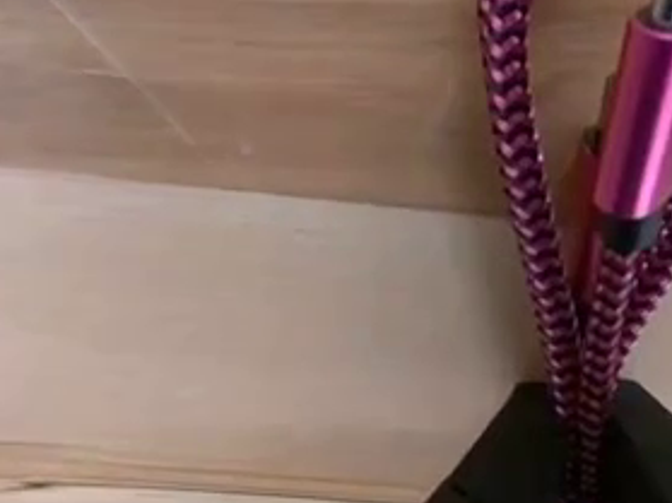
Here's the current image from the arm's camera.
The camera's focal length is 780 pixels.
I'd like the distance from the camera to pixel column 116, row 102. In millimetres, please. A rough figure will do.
84 millimeters

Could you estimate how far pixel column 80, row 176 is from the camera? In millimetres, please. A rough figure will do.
89 millimeters

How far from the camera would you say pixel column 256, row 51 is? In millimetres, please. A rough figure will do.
79 millimeters

